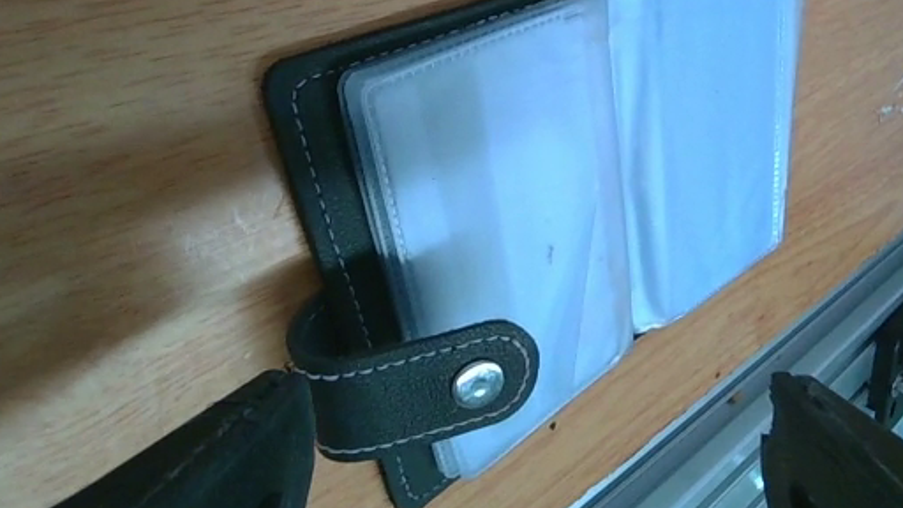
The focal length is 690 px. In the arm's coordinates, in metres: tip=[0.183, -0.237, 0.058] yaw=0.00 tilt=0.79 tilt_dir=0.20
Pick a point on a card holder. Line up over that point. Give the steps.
Card holder: at (538, 191)
Going straight down, the gripper lands at: (420, 332)
Gap right in the picture: about 0.040 m
Gap up in the picture: about 0.012 m
Picture right, in the arm's axes = (cos(yaw), sin(yaw)) = (cos(0.00), sin(0.00)) = (1.000, 0.000)
Picture up, in the arm's axes = (-sin(yaw), cos(yaw)) = (0.000, 1.000)
Move = gap right * picture right + gap up * picture up = 0.040 * (1.000, 0.000) + 0.012 * (0.000, 1.000) = (0.040, 0.012) m
Target = tip + move = (0.183, -0.237) + (0.040, 0.012) = (0.223, -0.225) m
Distance to move = sqrt(0.040^2 + 0.012^2) = 0.042 m
Lined up to begin with (within 0.02 m)? 0.042 >= 0.02, so no
